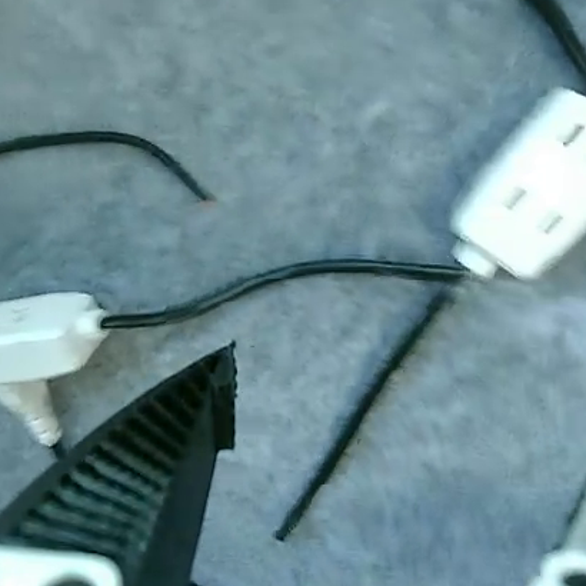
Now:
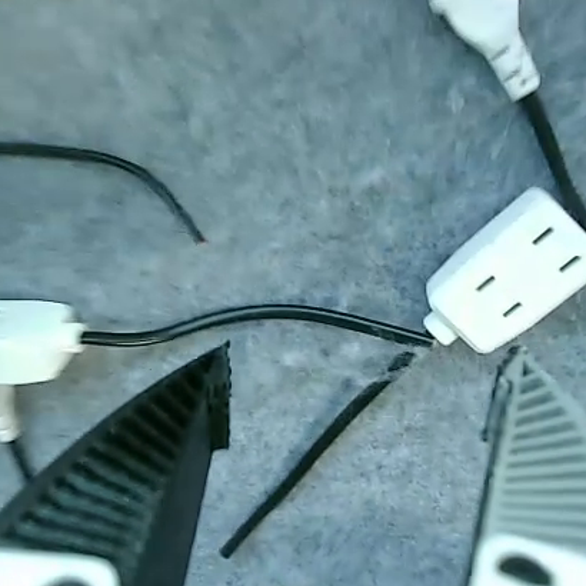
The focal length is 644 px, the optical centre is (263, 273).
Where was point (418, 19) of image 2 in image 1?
out of view
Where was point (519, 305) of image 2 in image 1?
[560, 218]
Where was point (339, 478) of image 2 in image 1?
[392, 444]
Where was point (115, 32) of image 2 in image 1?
[99, 7]
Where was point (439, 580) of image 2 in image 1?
[523, 547]
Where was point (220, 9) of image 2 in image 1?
out of view
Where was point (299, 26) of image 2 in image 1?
out of view
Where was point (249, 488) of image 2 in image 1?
[298, 464]
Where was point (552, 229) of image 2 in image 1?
[583, 126]
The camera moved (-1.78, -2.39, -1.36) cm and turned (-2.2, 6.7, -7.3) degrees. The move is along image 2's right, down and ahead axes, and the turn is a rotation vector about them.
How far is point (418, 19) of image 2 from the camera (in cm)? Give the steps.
Match in image 1: out of view, so can't triangulate
Depth by eye ≈ 21.4 cm
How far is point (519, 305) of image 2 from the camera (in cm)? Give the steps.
Match in image 1: (560, 218)
Lens distortion: small
Without the rotation = (560, 218) rotated by (2.2, -6.7, 7.3) degrees = (480, 228)
Parallax in y = 228 - 305 = -77 px
Pixels from centre = 228 - 273 = -45 px
Depth = (focal length * move down - pixels from centre * move ahead) / parallax = (644 * (-2.39) - (-45) * (-1.36)) / (-77) = (-1539.16 - 61.2) / (-77) = -1600.36 / (-77) = 20.8 cm
